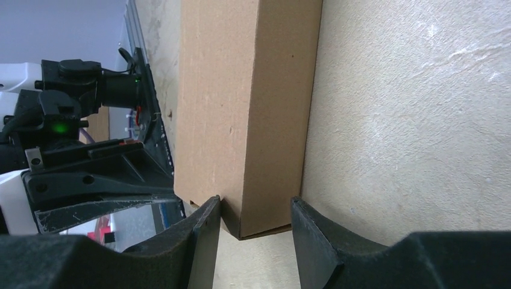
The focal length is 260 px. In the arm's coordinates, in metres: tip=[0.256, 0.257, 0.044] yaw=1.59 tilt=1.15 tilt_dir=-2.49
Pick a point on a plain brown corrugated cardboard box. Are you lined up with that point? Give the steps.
Plain brown corrugated cardboard box: pixel (247, 57)
Where the gripper would land, going straight down: (257, 194)
Gap right in the image: about 0.010 m (as if seen from straight overhead; perspective puts the point's pixel left of the landing spot)
Gap up in the image: about 0.071 m
Image right, in the arm's axes = (cos(yaw), sin(yaw)) = (cos(1.59), sin(1.59)) = (-0.019, 1.000)
Image up, in the arm's axes = (-sin(yaw), cos(yaw)) = (-1.000, -0.019)
Move = gap right * image right + gap up * image up = 0.010 * (-0.019, 1.000) + 0.071 * (-1.000, -0.019) = (-0.071, 0.009) m
Goal = tip + move = (0.256, 0.257) + (-0.071, 0.009) = (0.185, 0.266) m
Distance to move = sqrt((-0.071)^2 + 0.009^2) = 0.072 m
Lined up (within 0.02 m)? 0.072 >= 0.02, so no
